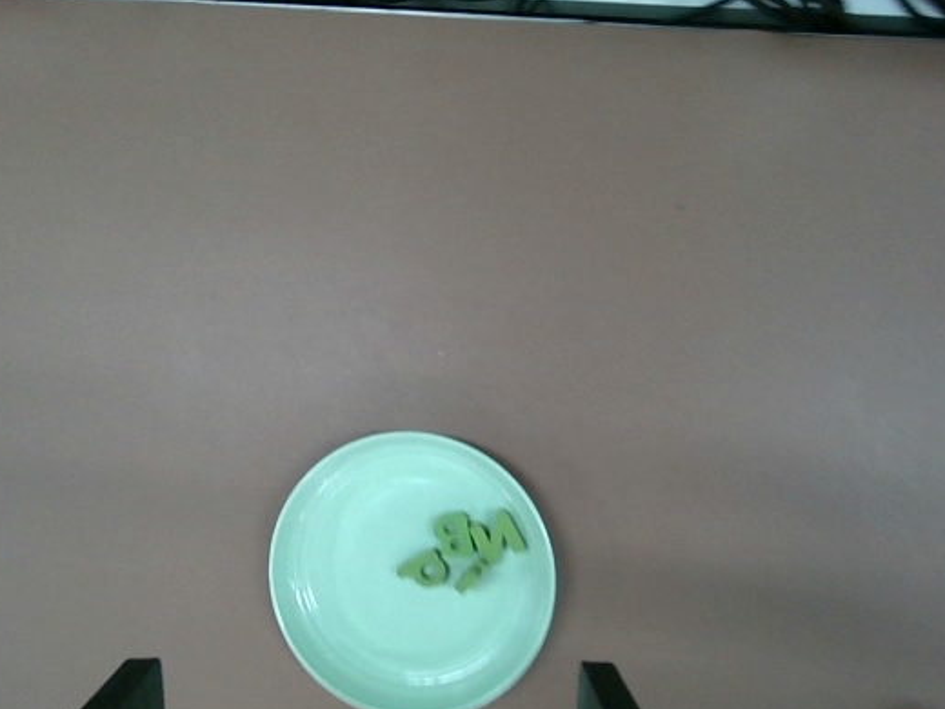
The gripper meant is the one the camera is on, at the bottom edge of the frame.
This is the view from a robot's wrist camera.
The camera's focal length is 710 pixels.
### Quick one: fingertip distance to the green plate near (395, 649) (mm)? No need to be exact. Answer in a sentence.
Right now, the green plate near (395, 649) is 355 millimeters from the gripper tips.

